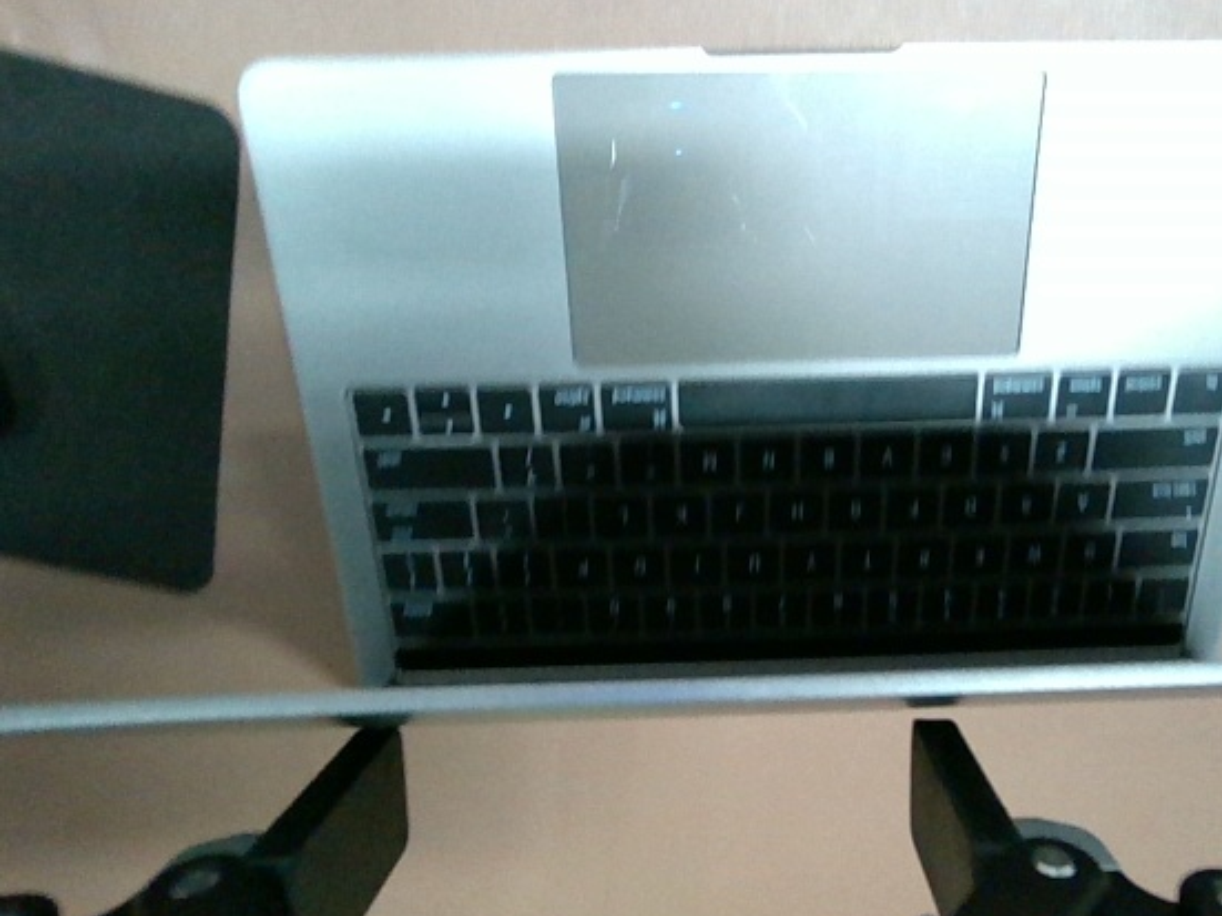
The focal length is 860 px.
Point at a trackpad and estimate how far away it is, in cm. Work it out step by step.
Location: (799, 211)
Edges: (562, 220), (1029, 199)
Size in the image = sqrt((1029 - 562)^2 + (220 - 199)^2) = 467 px
Real size: about 13.5 cm
Distance = focal length * real size / size in the image = 860 * 13.5 / 467 = 24.9 cm
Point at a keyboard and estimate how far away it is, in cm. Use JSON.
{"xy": [779, 520], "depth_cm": 27.9}
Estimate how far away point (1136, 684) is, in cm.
30.1
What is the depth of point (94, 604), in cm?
29.3
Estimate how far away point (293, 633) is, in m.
0.30
